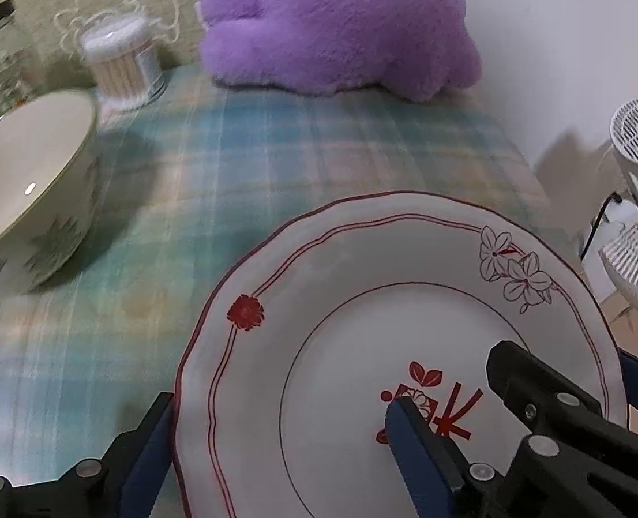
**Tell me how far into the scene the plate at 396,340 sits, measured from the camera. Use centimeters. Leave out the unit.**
13.6

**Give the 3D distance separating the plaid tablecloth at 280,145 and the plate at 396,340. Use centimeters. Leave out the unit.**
14.3

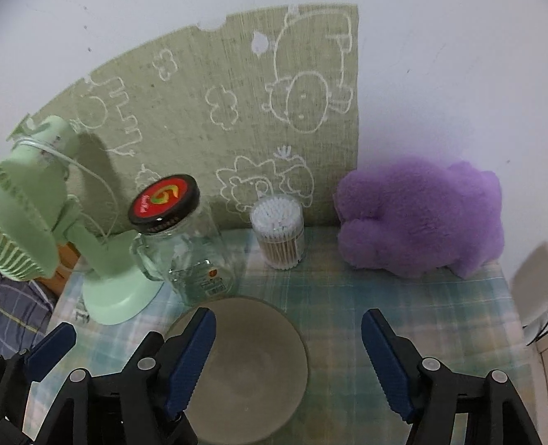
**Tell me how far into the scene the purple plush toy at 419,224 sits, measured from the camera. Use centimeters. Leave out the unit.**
23.2

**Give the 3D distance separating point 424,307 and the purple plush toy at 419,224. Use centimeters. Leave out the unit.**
9.4

